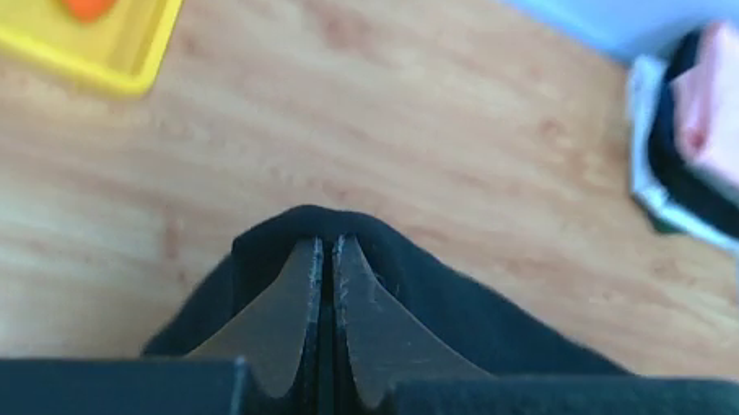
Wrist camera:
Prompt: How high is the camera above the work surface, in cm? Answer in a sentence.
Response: The camera is 51.9 cm above the work surface.

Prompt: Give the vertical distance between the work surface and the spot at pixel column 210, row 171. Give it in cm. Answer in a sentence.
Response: Measured up from the work surface, the spot at pixel column 210, row 171 is at 0.0 cm.

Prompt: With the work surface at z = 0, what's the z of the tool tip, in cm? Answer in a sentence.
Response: The fingertips are 38.8 cm off the work surface.

